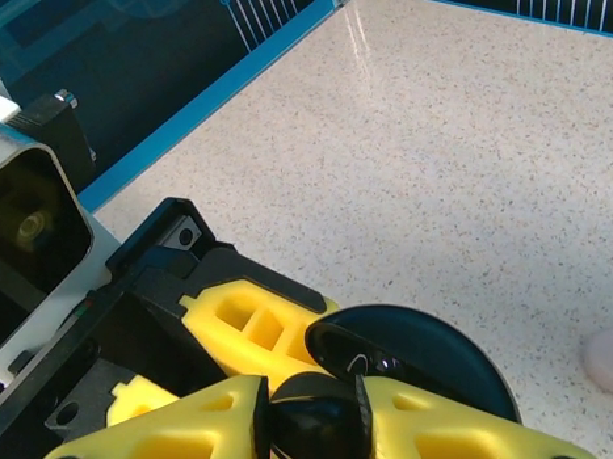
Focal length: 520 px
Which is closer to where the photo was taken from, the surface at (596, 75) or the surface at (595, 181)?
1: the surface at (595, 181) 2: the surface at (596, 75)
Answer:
1
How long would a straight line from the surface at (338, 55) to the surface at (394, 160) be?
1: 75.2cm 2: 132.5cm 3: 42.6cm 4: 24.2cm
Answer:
4
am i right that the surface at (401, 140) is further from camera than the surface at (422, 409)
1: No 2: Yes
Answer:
2
